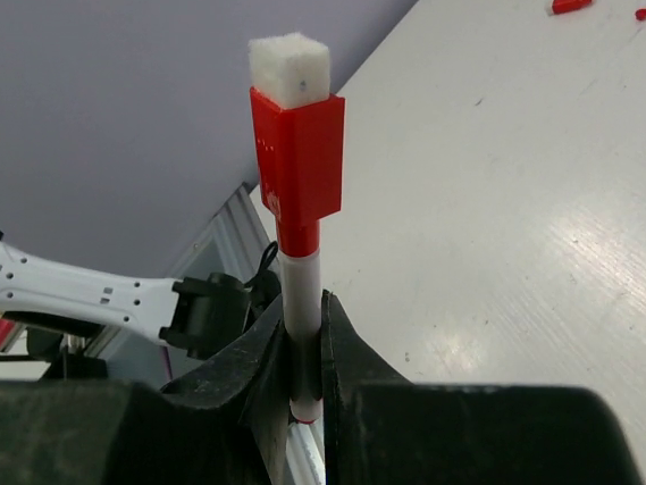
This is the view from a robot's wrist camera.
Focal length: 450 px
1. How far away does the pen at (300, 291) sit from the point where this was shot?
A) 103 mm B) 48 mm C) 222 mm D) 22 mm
A
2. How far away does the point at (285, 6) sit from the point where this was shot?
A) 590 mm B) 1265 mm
A
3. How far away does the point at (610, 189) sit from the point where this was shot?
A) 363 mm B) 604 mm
A
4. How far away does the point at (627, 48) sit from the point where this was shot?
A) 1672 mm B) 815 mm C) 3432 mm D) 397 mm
D
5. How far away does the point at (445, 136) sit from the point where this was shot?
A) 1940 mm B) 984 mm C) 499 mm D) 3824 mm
C
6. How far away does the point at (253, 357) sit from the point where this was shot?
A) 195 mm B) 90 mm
B
